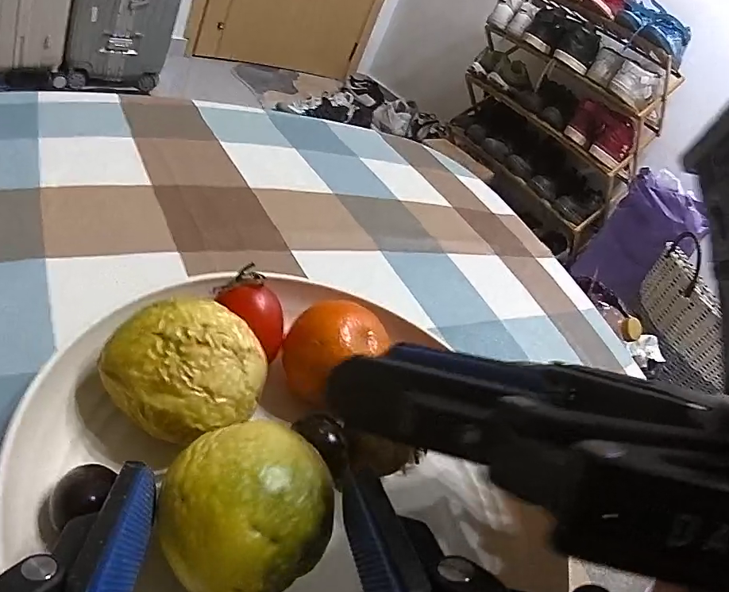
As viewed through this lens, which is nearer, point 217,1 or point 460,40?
point 217,1

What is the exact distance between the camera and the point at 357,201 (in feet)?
1.348

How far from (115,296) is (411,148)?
1.480 feet

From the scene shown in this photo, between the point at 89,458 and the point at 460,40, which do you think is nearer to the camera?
the point at 89,458

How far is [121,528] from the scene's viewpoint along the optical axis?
0.076 metres

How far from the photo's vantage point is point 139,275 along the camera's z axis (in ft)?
0.783

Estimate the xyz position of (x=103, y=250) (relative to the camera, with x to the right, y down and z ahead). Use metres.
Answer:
(-0.141, -0.028, 0.240)

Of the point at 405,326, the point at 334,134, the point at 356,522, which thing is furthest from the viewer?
the point at 334,134

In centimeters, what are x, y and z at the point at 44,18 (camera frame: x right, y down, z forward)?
(-98.4, -98.4, 118.4)

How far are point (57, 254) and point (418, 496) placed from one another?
220mm

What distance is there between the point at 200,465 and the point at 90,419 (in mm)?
75

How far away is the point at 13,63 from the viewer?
122.2cm

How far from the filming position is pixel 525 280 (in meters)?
0.452

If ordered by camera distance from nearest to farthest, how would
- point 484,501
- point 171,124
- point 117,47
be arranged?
1. point 484,501
2. point 171,124
3. point 117,47

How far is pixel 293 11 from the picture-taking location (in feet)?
7.939

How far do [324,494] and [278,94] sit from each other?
2355 mm

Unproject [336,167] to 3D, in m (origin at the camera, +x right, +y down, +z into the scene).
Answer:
(-0.023, -0.120, 0.446)

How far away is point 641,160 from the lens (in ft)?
5.317

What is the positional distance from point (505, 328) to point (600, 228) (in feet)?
5.203

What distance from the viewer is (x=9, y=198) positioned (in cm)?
23.5

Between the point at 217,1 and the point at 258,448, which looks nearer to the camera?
the point at 258,448

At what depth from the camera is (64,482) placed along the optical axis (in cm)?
12.0

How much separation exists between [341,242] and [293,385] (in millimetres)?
160
